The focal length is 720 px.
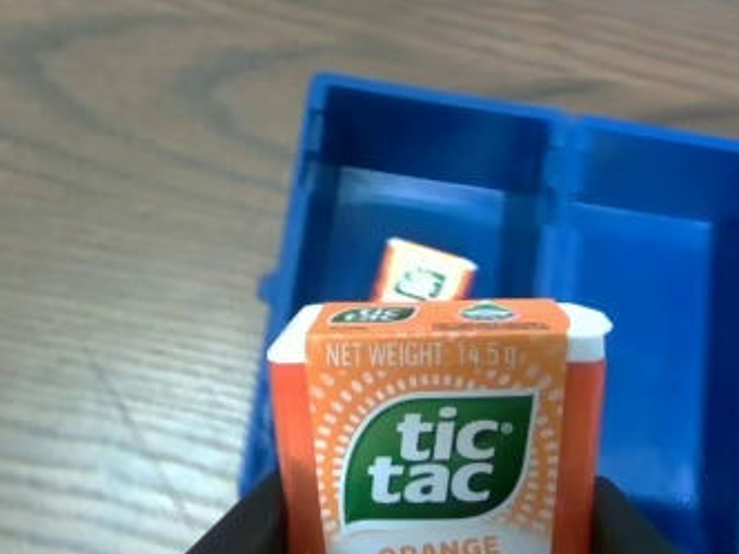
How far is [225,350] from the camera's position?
333 mm

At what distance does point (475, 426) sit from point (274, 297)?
0.186 meters

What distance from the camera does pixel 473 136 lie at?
0.291 metres

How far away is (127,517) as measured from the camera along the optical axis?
31.9 cm

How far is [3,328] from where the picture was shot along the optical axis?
0.335 metres

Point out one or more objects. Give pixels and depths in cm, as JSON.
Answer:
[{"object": "orange candy box", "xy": [441, 463], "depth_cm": 7.5}, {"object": "blue tray", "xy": [664, 152], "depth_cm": 27.7}]

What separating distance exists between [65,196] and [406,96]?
0.580 ft

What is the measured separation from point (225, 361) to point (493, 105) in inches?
6.45

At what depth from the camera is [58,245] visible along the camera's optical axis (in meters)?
0.343

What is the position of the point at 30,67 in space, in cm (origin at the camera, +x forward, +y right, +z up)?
(36.0, -16.5, 10.2)

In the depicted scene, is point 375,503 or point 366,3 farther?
point 366,3

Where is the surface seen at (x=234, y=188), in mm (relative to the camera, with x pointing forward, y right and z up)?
(348, -63, 43)

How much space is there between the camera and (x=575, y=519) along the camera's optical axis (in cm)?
7.7

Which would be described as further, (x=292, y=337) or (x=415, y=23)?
(x=415, y=23)

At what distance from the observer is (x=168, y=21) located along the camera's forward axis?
36.6cm

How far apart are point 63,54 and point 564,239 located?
0.262 metres

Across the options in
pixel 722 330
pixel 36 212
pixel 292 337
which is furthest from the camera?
pixel 36 212

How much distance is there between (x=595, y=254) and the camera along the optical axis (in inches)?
13.32
